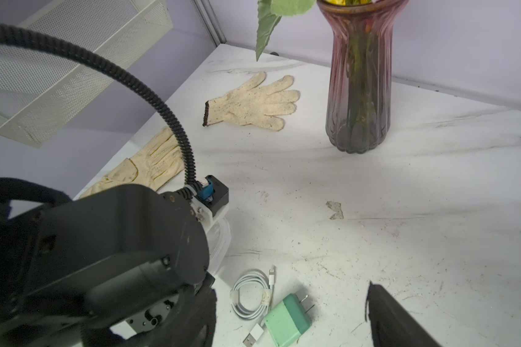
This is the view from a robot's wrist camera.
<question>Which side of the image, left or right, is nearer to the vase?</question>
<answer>Right.</answer>
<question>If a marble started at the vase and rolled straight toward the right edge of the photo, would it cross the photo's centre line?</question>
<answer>No.</answer>
